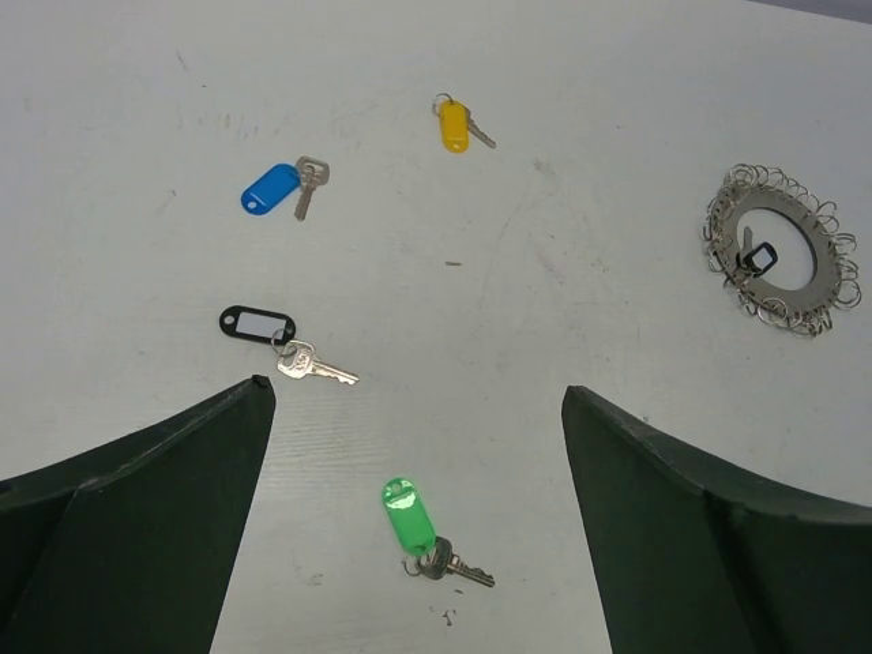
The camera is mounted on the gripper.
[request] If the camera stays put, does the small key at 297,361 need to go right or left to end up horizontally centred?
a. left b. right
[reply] b
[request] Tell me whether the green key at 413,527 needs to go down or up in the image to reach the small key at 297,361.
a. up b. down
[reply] a
